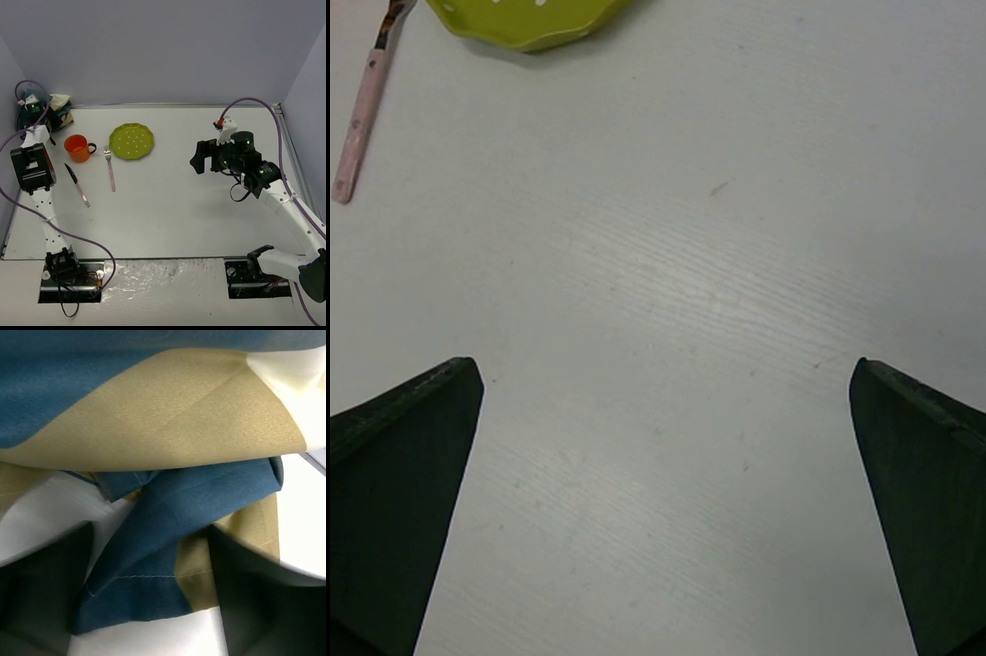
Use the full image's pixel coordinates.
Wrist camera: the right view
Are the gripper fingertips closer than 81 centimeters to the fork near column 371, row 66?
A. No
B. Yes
B
